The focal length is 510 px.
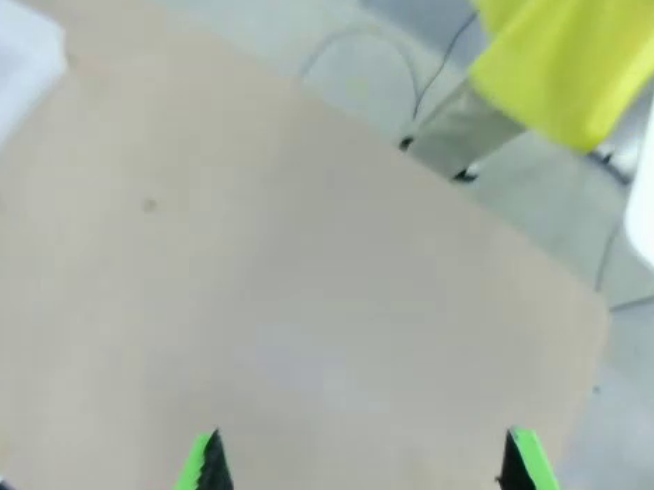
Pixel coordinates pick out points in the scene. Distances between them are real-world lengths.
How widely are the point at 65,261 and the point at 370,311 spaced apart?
35.5 centimetres

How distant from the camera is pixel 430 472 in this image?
21.05 inches

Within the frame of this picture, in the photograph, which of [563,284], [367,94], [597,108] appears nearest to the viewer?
[563,284]

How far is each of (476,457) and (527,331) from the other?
0.175 meters

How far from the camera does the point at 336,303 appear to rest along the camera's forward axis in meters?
0.569

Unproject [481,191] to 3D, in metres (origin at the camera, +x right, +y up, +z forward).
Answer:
(0.533, 0.194, 1.708)

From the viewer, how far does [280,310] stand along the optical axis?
0.554 meters

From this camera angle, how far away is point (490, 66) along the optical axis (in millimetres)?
784

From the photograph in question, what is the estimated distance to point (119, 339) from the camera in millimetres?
511

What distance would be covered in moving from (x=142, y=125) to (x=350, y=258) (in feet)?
0.991

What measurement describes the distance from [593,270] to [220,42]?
1609mm

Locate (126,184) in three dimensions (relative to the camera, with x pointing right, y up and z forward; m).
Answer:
(-0.234, 0.074, 0.559)

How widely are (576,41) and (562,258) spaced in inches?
48.59

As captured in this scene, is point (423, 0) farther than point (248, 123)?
Yes

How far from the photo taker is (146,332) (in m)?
0.519

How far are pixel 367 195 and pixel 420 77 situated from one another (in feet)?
4.320

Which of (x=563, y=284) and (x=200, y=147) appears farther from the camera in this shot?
(x=563, y=284)

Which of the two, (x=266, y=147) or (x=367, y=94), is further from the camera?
(x=367, y=94)

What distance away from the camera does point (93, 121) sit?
22.50 inches

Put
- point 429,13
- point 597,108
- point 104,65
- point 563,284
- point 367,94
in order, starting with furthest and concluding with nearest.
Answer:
point 429,13
point 367,94
point 597,108
point 563,284
point 104,65

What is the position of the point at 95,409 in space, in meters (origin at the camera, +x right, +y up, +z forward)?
(-0.251, -0.169, 0.484)

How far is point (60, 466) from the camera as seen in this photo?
45.8 cm

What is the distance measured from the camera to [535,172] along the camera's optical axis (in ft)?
5.812
